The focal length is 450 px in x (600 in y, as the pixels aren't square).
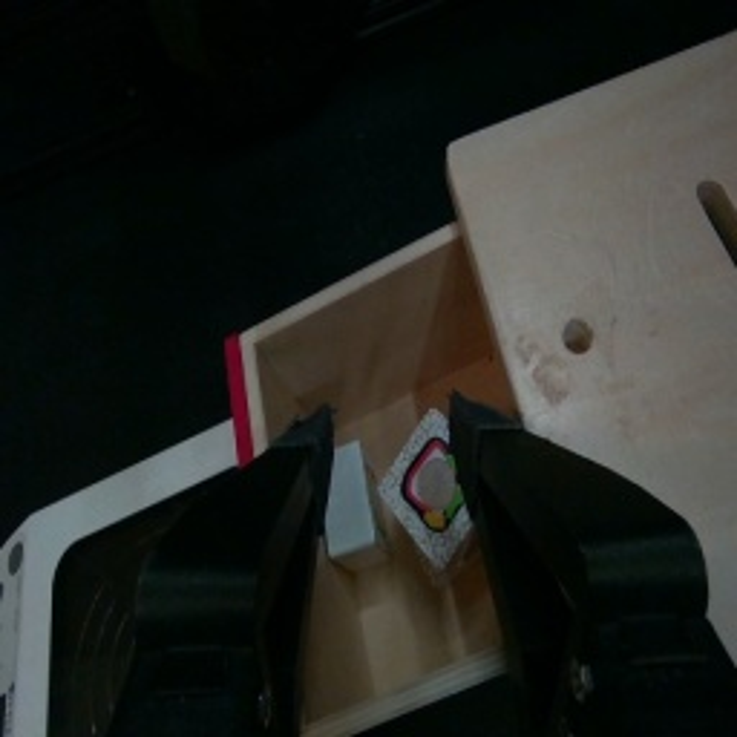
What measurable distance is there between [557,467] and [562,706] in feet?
0.110

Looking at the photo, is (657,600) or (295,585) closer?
(657,600)

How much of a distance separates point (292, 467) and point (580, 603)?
0.198 feet

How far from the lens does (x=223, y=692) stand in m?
0.067

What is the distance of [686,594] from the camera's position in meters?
0.071

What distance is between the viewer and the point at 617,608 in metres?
0.071

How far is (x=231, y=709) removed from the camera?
6.5cm

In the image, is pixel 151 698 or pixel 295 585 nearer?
pixel 151 698

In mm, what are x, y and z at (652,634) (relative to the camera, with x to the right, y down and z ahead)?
(44, 31, 70)

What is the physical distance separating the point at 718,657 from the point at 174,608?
83mm

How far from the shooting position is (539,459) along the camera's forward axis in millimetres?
99

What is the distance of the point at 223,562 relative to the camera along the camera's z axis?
0.239 ft

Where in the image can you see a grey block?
(344,496)

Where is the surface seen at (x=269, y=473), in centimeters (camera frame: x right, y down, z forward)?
(-2.2, 1.8, 10.0)

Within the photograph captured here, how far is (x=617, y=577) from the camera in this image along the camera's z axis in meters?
0.071

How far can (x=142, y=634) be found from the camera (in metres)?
0.070

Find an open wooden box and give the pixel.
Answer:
[361, 346]

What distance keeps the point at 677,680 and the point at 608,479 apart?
29 millimetres
